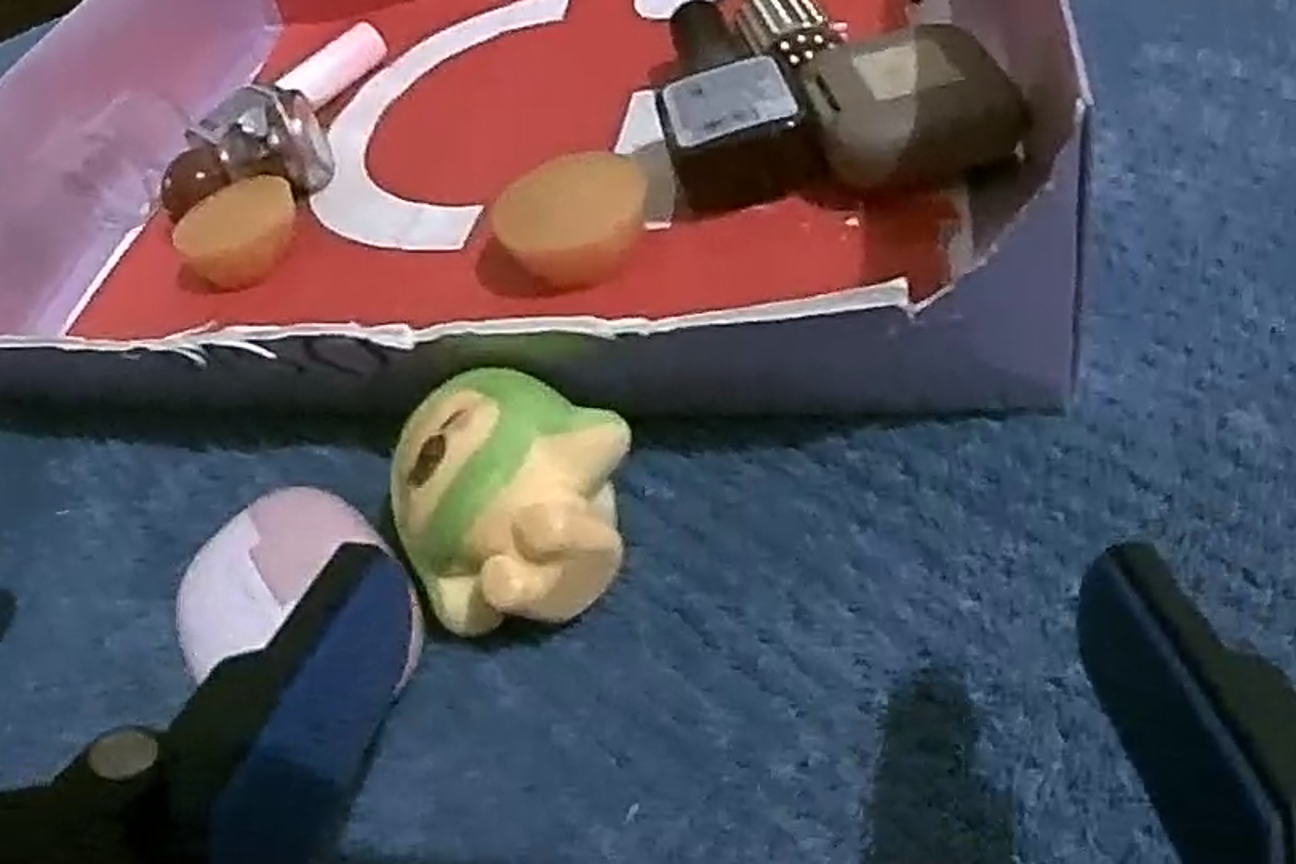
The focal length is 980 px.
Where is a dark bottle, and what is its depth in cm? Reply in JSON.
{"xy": [738, 138], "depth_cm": 22.3}
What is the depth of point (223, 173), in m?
0.270
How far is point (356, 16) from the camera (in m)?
0.369
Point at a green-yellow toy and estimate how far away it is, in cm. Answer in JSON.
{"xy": [498, 477], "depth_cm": 15.2}
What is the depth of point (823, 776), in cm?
13.8
